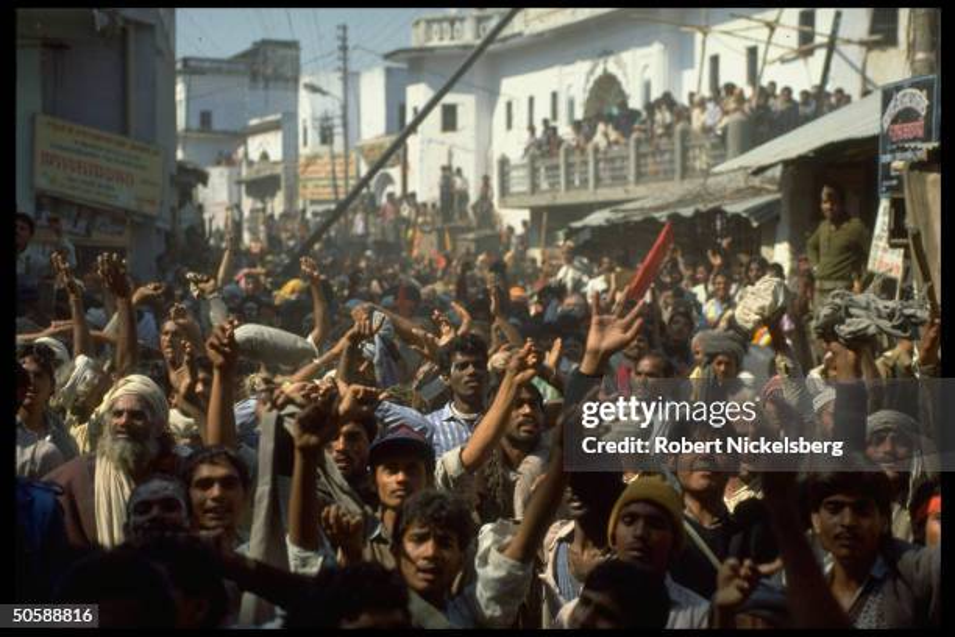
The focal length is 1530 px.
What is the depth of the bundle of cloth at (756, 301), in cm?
715.6
